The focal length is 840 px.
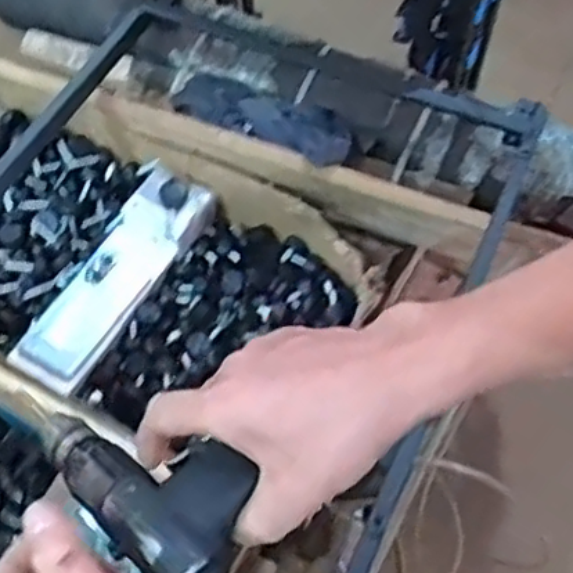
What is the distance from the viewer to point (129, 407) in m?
0.855

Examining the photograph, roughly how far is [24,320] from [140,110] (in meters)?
0.281

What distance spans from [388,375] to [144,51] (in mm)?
708

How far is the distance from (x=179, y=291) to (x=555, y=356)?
0.564m

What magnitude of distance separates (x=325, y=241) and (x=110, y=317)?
10.00 inches

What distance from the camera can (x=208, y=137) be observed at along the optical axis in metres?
0.960

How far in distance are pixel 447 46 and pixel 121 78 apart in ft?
1.326

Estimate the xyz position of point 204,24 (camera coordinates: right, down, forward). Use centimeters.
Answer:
(-9.7, -30.9, 96.6)

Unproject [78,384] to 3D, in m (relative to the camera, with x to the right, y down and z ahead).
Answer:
(-0.217, 0.101, 0.857)

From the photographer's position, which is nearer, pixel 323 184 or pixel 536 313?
pixel 536 313

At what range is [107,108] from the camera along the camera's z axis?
985 mm

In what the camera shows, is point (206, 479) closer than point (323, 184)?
Yes

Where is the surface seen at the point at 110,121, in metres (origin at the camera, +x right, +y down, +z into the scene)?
(-0.216, -0.202, 0.995)

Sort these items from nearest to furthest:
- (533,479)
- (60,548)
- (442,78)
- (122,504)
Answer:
(60,548) < (122,504) < (442,78) < (533,479)

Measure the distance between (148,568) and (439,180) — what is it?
62.9cm

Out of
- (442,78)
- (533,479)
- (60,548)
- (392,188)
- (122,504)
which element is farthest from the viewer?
(533,479)

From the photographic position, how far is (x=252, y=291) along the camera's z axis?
0.961 m

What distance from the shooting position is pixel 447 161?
95.4 cm

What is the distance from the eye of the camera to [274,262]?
3.186ft

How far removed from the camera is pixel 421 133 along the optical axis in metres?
0.949

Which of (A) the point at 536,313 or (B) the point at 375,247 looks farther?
(B) the point at 375,247

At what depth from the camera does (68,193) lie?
3.332 feet

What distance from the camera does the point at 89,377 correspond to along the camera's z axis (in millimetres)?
869
